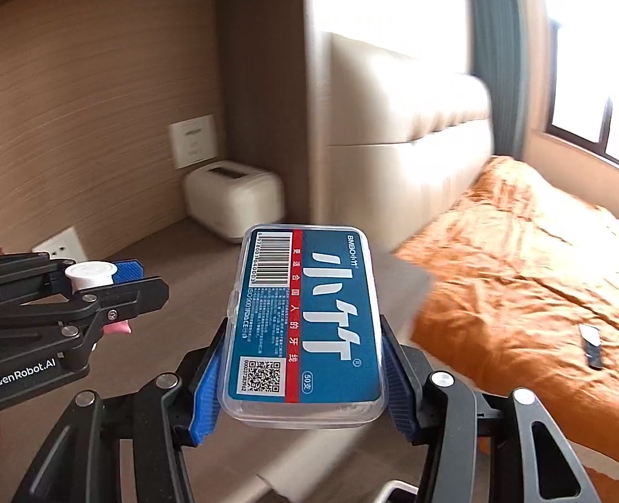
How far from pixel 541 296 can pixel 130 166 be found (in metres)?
1.083

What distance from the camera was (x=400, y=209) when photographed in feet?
2.375

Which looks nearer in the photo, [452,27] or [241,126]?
[241,126]

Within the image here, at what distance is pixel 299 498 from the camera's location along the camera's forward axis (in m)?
0.526

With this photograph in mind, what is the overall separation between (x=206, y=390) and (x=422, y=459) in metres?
1.059

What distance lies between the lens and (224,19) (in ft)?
1.231

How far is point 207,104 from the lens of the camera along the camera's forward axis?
1.533 feet

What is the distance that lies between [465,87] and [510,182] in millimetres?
540

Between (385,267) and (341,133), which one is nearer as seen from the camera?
(385,267)

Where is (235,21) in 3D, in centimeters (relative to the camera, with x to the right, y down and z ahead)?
(-12.2, -38.4, 36.5)

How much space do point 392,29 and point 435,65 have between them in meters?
0.228

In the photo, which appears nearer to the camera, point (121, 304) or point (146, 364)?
point (121, 304)

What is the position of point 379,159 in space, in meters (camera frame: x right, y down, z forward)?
(0.162, -0.211, 0.636)

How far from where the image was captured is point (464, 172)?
1114mm

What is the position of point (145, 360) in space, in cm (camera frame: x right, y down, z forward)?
(-17.8, 11.9, 26.6)

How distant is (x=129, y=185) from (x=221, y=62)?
27.4 cm

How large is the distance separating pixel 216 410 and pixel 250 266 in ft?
0.182

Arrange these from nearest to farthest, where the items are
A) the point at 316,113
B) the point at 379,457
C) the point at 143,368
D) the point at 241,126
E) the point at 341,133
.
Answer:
the point at 143,368 < the point at 316,113 < the point at 241,126 < the point at 341,133 < the point at 379,457

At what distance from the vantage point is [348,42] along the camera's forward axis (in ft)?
1.789

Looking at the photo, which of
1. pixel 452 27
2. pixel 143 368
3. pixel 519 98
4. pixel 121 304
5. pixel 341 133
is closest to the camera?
pixel 121 304

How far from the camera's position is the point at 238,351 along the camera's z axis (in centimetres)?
8.9

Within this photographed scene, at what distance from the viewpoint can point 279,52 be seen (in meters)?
0.344

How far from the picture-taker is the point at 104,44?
0.276 m
